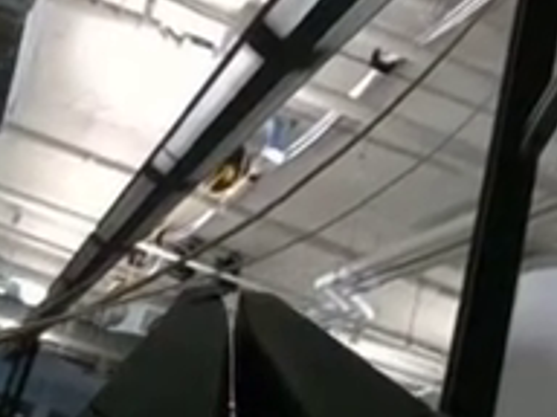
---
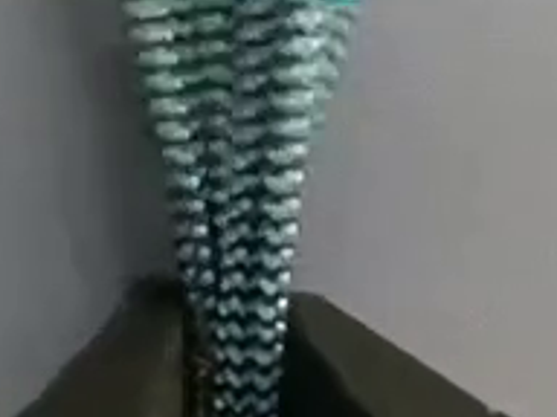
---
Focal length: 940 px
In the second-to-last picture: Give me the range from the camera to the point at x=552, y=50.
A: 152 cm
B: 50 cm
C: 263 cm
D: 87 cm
D: 87 cm
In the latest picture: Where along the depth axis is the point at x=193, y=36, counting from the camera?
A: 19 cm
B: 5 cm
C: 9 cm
C: 9 cm
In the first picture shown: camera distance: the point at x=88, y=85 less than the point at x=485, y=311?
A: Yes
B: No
B: No
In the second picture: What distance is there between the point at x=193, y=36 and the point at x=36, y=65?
2 cm.
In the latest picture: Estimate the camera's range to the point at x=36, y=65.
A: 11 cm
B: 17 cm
A: 11 cm
